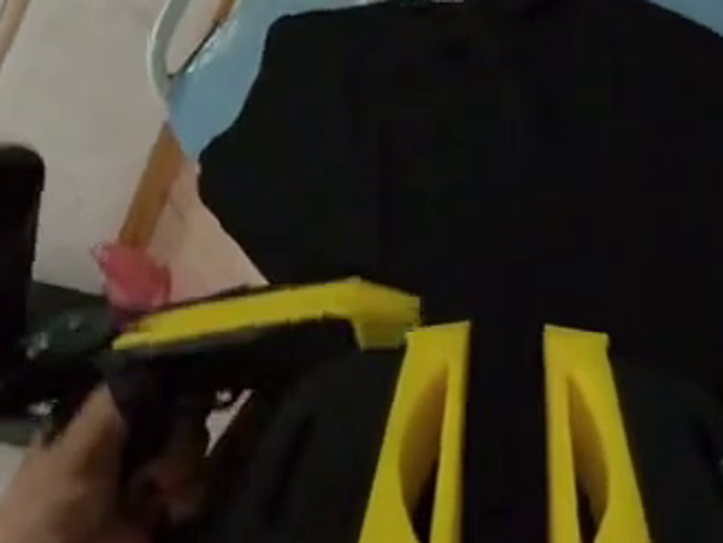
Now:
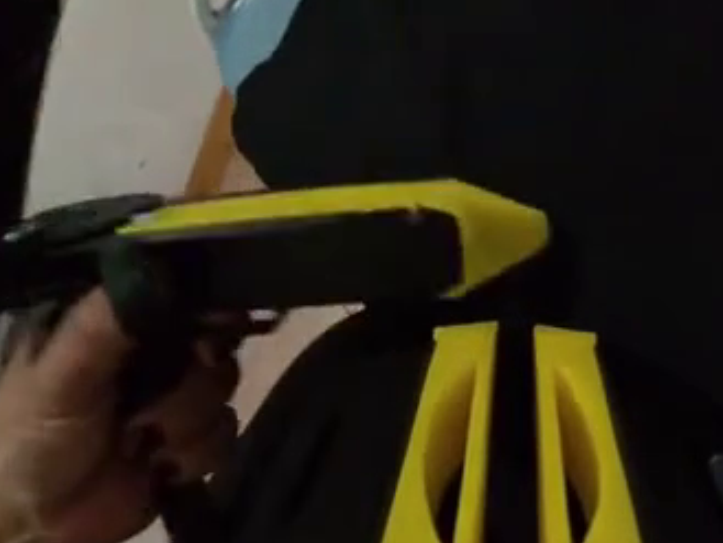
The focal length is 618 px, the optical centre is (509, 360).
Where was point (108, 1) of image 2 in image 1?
[51, 48]
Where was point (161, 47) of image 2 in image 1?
[101, 95]
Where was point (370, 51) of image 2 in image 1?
[319, 139]
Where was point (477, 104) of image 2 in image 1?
[404, 191]
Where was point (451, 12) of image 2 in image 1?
[385, 113]
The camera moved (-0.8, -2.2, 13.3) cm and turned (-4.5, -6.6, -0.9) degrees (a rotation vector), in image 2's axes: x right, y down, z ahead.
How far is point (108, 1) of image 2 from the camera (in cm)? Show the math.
Match in image 1: (51, 48)
Lens distortion: too large to triangulate
Depth: about 302.2 cm
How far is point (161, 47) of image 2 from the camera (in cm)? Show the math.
Match in image 1: (101, 95)
Lens distortion: too large to triangulate
Depth: about 337.2 cm
